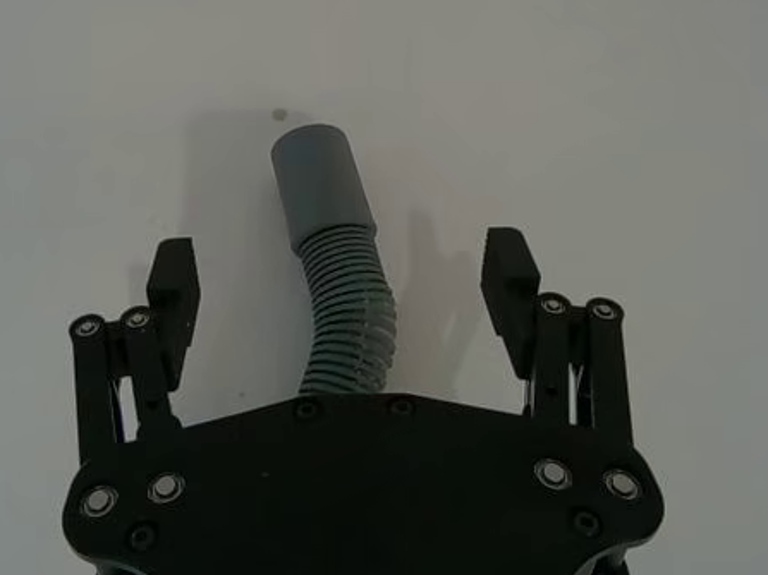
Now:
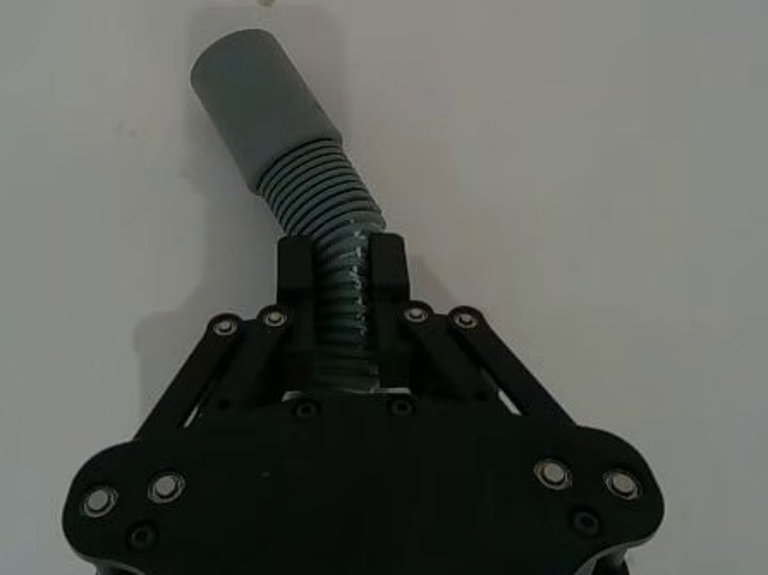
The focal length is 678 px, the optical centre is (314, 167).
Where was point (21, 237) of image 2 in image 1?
[65, 312]
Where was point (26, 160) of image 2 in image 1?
[72, 246]
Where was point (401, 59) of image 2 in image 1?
[391, 170]
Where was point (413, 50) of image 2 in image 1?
[401, 163]
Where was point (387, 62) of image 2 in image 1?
[379, 172]
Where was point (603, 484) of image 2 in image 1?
on the gripper
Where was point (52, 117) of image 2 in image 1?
[96, 210]
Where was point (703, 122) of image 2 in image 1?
[642, 230]
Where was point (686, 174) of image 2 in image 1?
[628, 273]
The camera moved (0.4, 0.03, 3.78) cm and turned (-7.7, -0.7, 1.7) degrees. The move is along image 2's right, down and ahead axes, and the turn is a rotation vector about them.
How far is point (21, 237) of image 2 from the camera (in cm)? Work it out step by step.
In image 1: (65, 312)
Lens distortion: small
Corrected for the turn = (65, 312) rotated by (7.7, 0.7, -1.7) degrees = (82, 225)
Shift in x = 82 - 21 = 61 px
Pixels from centre = 82 - 314 = -232 px
Depth = (focal length × move right - pixels from centre × move ahead) / shift = (678 × 0.4 - (-232) × 3.78) / 61 = (271.2 - (-876.96)) / 61 = 1148.16 / 61 = 18.8 cm
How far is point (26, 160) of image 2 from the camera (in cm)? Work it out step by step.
In image 1: (72, 246)
Lens distortion: small
Corrected for the turn = (72, 246) rotated by (7.7, 0.7, -1.7) degrees = (84, 161)
Shift in x = 84 - 26 = 58 px
Pixels from centre = 84 - 314 = -230 px
Depth = (focal length × move right - pixels from centre × move ahead) / shift = (678 × 0.4 - (-230) × 3.78) / 58 = (271.2 - (-869.4)) / 58 = 1140.6 / 58 = 19.7 cm
